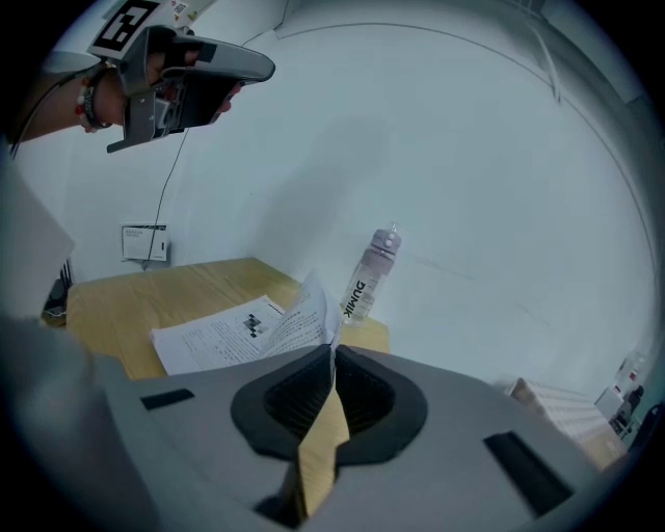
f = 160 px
Is pixel (295, 220) in excess of 10 inches from the lens? -> Yes.
For my depth test, please say which of pixel (266, 319) and pixel (257, 202) is the farther object. -> Pixel (257, 202).
Which one's further back, pixel (398, 328) or pixel (447, 222)? -> Pixel (398, 328).
Give me the depth of pixel (371, 326). -> Approximately 18.7 inches.
Is it more than 7 inches from the camera to pixel (365, 167)? -> Yes.
